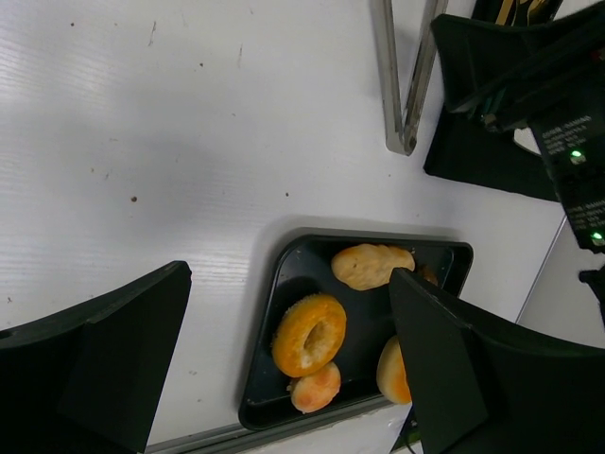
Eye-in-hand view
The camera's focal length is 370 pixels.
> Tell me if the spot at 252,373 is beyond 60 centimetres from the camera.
no
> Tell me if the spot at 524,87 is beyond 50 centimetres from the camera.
no
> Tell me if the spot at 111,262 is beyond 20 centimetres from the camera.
yes
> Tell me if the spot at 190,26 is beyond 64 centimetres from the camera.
no
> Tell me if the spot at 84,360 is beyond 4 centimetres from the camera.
yes
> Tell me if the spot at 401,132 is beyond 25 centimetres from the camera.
yes
